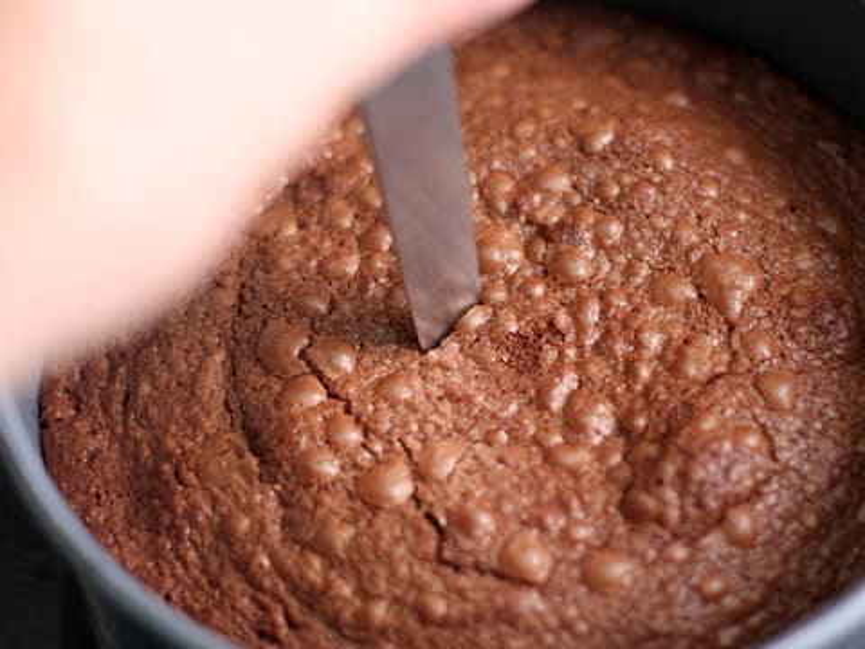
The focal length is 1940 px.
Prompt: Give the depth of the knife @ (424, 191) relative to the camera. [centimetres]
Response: 39.2

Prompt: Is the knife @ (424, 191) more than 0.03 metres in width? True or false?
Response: false

